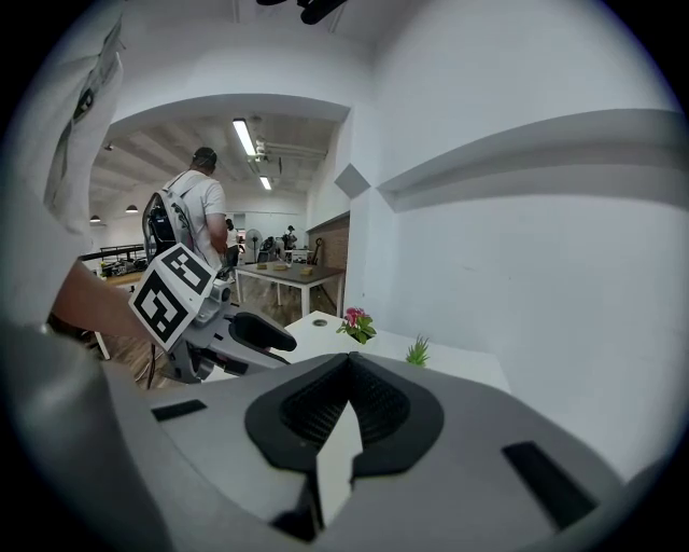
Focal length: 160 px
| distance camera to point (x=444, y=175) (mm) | 619 |
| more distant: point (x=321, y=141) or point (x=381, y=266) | point (x=321, y=141) |
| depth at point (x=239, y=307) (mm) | 201 |
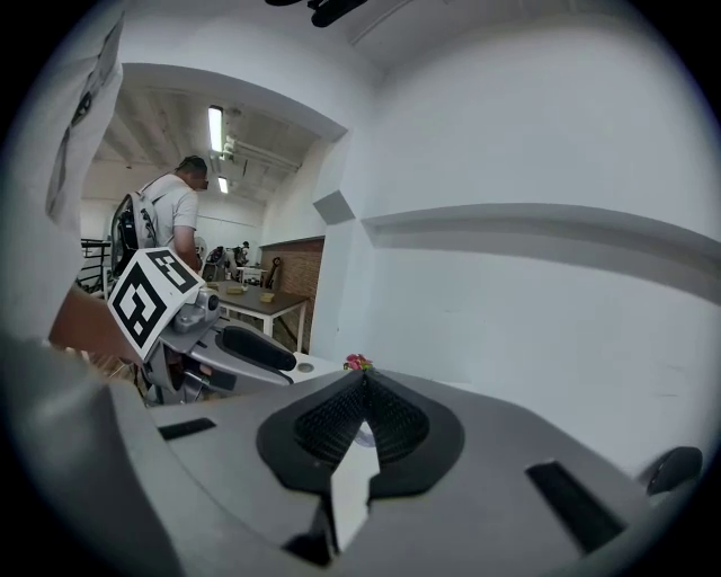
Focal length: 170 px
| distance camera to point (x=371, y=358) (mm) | 1071 |
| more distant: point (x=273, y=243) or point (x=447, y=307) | point (x=273, y=243) |
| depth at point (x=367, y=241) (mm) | 1069 |
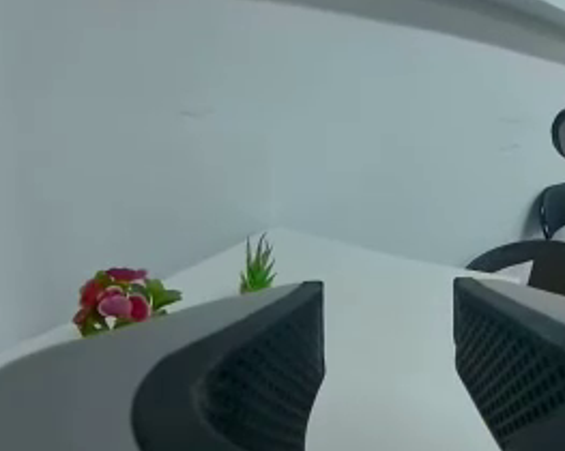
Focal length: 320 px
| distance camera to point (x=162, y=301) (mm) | 383 |
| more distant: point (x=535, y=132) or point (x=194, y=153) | point (x=535, y=132) |
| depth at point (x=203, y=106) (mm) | 726 |
